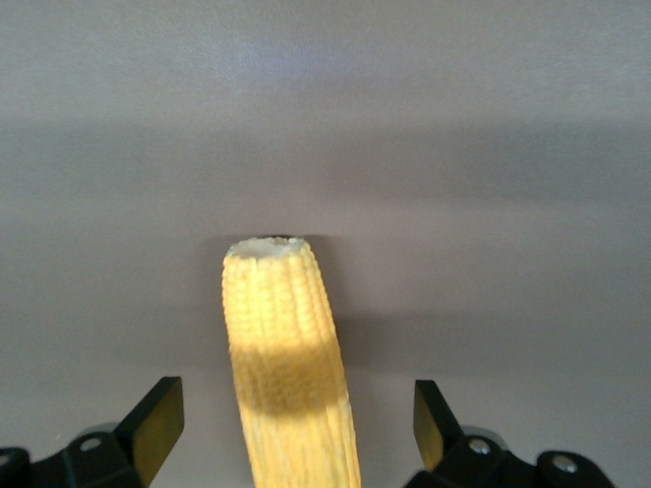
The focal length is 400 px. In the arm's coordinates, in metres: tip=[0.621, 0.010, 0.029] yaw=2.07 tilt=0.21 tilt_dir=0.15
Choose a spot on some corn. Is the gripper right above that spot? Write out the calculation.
Corn: pixel (283, 346)
Spot straight below the gripper: (302, 388)
Gap right in the picture ≈ -0.006 m
Gap up in the picture ≈ 0.024 m
Picture right, in the arm's axes = (cos(yaw), sin(yaw)) = (cos(2.07), sin(2.07)) = (-0.479, 0.878)
Picture up, in the arm's axes = (-sin(yaw), cos(yaw)) = (-0.878, -0.479)
Move = gap right * picture right + gap up * picture up = -0.006 * (-0.479, 0.878) + 0.024 * (-0.878, -0.479) = (-0.018, -0.017) m
Goal = tip + move = (0.621, 0.010) + (-0.018, -0.017) = (0.603, -0.007) m
Length of the move = sqrt((-0.018)^2 + (-0.017)^2) = 0.025 m
Lined up (within 0.02 m)? 0.025 >= 0.02, so no
